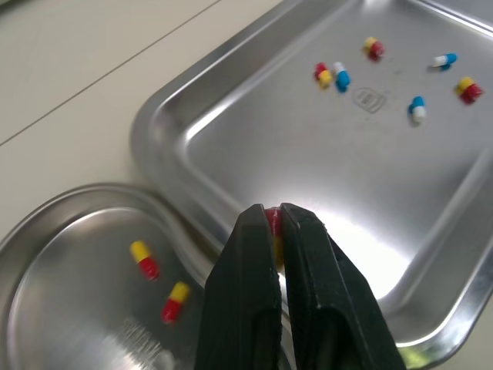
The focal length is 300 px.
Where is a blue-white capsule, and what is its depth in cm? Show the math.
Pixel: (445, 59)
Edges: (433, 62), (457, 57)
Size in the image = √((457 − 433)² + (62 − 57)²) = 25 px
Actual size ≈ 1.9 cm
Depth = focal length × actual size / size in the image = 300 × 1.9 / 25 = 22.8 cm
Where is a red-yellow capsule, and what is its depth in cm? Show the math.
Pixel: (141, 253)
Edges: (134, 242), (155, 278)
Size in the image = √((155 − 134)² + (278 − 242)²) = 42 px
Actual size ≈ 2.3 cm
Depth = focal length × actual size / size in the image = 300 × 2.3 / 42 = 16.4 cm
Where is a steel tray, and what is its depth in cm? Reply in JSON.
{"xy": [406, 203], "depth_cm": 18.3}
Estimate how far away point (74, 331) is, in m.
0.155
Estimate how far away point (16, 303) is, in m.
0.160
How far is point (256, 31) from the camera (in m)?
0.220
